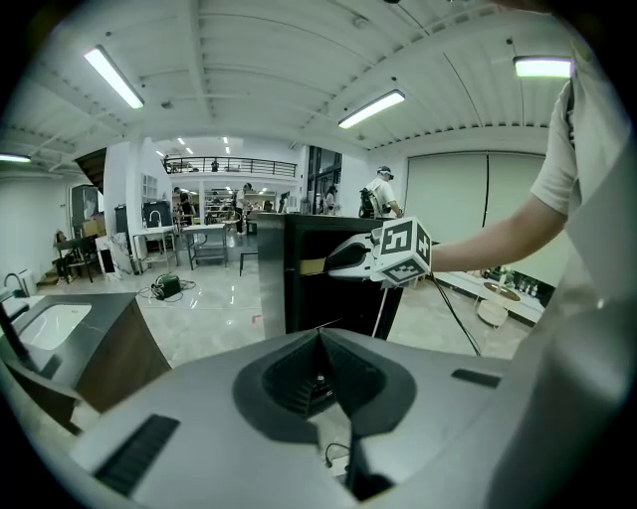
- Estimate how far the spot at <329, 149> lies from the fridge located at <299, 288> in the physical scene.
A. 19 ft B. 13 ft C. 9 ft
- B
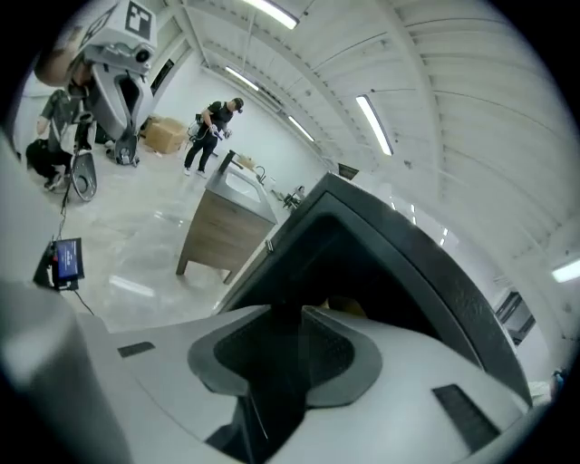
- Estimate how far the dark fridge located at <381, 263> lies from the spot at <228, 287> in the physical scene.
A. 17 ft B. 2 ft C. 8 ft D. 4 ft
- D
